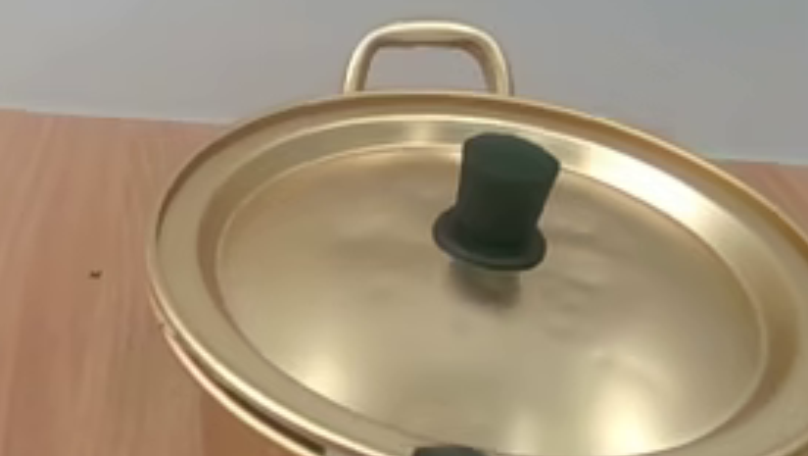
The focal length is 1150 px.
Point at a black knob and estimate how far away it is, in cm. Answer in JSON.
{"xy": [503, 183], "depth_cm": 27.0}
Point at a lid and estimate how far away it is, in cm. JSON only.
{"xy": [492, 272], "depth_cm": 27.5}
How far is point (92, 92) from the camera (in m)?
0.497
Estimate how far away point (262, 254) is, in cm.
28.9
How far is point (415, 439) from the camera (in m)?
0.232
